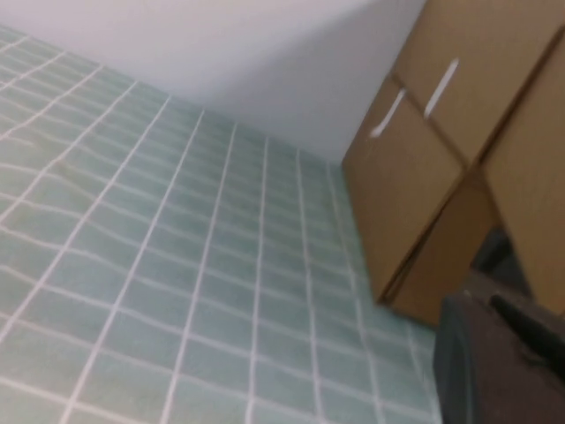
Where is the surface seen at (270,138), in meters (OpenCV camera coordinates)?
(-0.009, -0.111, 0.733)

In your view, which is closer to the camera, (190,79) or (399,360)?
(399,360)

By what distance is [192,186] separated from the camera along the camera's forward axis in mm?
514

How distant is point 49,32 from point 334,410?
1.911ft

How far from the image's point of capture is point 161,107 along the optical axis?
2.177 ft

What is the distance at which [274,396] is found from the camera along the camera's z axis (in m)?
0.325

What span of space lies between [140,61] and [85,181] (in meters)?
0.299

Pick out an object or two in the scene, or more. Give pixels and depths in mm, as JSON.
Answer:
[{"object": "pale wall", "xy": [264, 53], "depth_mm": 670}]

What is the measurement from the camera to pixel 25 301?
303mm

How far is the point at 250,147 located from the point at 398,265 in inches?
11.96

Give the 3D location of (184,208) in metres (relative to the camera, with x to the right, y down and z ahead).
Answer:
(-0.081, -0.010, 0.471)

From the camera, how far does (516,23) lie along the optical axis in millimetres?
421

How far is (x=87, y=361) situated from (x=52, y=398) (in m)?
0.030

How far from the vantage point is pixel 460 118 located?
44.5cm

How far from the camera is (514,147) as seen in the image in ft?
1.247

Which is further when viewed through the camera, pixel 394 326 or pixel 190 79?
pixel 190 79

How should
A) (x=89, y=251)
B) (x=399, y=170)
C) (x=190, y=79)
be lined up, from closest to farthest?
(x=89, y=251)
(x=399, y=170)
(x=190, y=79)

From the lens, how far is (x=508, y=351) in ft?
0.295
